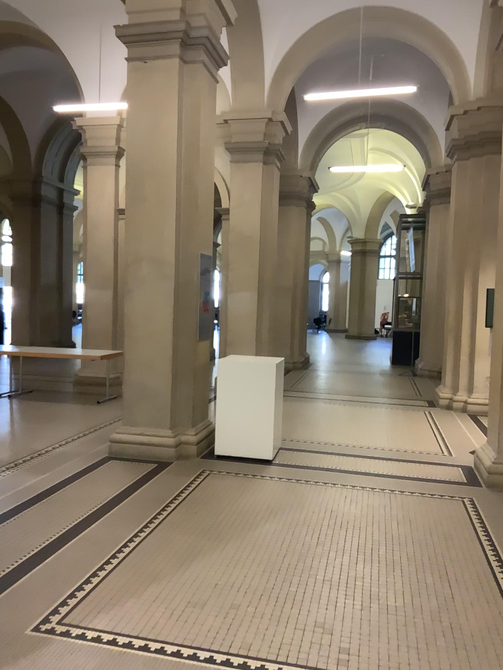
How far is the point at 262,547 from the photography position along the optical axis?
11.8ft

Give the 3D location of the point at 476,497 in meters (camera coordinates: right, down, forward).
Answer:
(1.86, 1.40, 4.62)

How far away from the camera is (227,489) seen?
15.4 ft

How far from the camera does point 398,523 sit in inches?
159

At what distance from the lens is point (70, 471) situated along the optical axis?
4957 millimetres

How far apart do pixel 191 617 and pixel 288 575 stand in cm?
68

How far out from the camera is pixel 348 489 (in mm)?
4762

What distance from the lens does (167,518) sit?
4.03 meters

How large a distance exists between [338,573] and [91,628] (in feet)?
4.60

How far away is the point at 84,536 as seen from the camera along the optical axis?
3.65 metres

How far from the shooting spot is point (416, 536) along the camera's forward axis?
3824mm

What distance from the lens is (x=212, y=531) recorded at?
12.6 feet

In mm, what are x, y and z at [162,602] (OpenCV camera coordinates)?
(-456, 1422, 2908)

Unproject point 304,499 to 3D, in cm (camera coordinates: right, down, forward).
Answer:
(43, 138, 448)
